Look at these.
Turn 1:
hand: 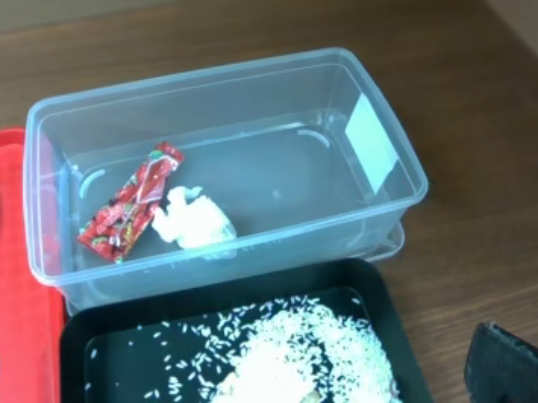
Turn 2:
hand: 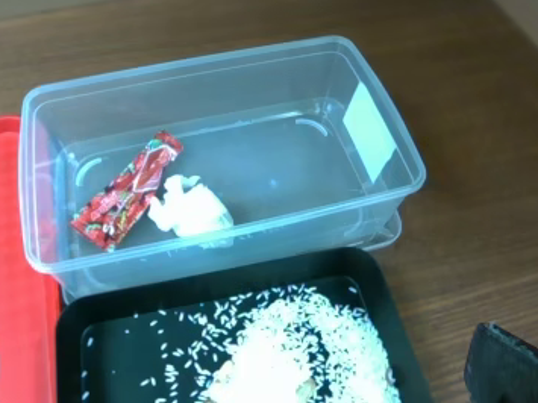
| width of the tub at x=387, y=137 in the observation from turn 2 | 0.194m |
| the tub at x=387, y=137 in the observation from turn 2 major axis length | 0.316m |
